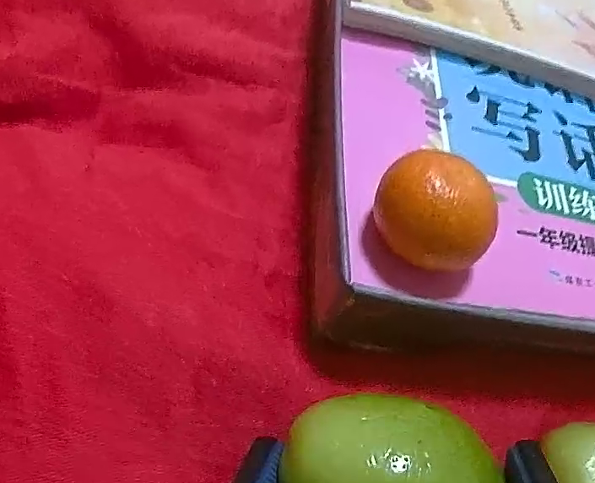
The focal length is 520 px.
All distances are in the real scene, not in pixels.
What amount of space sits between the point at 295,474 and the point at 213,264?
0.07 m

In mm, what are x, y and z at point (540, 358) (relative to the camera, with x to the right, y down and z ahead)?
(83, 39, 162)

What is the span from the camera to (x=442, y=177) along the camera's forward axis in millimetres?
148

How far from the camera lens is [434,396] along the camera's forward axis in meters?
0.15

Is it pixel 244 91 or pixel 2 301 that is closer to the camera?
pixel 2 301

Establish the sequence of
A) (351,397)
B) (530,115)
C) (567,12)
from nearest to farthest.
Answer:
(351,397) < (530,115) < (567,12)

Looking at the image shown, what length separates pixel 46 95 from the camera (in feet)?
0.59

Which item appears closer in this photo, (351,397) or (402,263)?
(351,397)

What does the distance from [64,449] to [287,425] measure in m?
0.06

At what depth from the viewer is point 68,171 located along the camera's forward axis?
0.546 feet

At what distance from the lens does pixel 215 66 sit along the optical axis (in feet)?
0.64

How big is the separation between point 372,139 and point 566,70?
0.406ft

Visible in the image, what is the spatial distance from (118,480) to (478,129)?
185 millimetres

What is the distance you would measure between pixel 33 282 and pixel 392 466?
11.0 cm

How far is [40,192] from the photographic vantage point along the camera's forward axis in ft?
0.52

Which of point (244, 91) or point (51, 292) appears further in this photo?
point (244, 91)

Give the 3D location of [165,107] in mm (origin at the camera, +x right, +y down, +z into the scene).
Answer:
(-50, -50, 187)

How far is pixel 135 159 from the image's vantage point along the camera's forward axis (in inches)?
6.88

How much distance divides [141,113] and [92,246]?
6.1 centimetres

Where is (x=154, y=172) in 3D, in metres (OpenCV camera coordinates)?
(-0.049, -0.024, 0.172)

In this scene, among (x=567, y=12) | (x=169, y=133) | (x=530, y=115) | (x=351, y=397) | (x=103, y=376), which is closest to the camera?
(x=351, y=397)

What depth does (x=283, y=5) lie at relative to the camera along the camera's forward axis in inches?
8.66

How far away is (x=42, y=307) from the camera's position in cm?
13.4
